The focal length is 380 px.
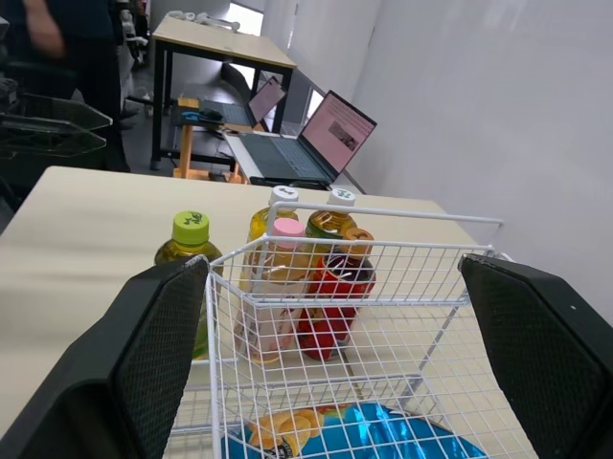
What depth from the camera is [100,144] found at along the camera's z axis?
305 mm

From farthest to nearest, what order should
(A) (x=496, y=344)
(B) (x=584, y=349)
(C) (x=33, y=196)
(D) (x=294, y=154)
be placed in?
1. (D) (x=294, y=154)
2. (C) (x=33, y=196)
3. (A) (x=496, y=344)
4. (B) (x=584, y=349)

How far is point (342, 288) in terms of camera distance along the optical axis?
0.347m

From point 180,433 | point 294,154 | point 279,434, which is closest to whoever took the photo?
point 279,434

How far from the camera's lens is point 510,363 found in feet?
0.265

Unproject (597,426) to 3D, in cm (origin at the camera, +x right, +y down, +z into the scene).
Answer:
(4.8, 3.2, 6.1)

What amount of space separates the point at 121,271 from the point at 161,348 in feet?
1.387

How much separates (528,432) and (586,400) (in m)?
0.020

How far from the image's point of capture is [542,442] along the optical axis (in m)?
0.071

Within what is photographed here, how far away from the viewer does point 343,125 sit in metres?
1.167

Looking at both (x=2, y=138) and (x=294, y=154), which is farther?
(x=294, y=154)

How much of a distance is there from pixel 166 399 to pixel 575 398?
7.4 centimetres

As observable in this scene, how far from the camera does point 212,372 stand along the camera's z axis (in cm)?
16.5

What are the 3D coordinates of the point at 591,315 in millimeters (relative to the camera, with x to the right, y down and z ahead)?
(51, 15, 66)

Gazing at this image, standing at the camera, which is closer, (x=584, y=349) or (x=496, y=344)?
(x=584, y=349)

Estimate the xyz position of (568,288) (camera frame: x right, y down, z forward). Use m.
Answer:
(0.051, 0.011, 0.073)

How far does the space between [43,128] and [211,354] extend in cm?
22.9

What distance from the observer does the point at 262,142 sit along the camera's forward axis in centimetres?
124.1

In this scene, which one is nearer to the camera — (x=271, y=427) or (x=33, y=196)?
(x=271, y=427)

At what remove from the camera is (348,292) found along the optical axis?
0.346 m

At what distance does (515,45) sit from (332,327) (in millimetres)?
785

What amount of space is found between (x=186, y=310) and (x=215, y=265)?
14.3 centimetres

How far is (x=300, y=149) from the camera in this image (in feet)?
4.111
